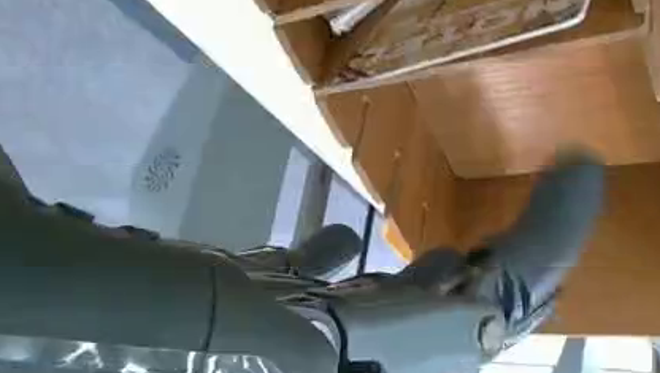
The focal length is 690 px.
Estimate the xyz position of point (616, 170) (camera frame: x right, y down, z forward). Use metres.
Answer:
(0.103, -0.005, 0.237)

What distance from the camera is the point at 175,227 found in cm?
114.3

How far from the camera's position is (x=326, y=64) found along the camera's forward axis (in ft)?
0.656

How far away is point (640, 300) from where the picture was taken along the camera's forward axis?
214 millimetres

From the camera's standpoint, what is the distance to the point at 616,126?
22.6 centimetres

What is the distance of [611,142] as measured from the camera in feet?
0.759

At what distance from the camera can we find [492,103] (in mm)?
237

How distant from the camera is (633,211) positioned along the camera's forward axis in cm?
22.8

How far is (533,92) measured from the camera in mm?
228
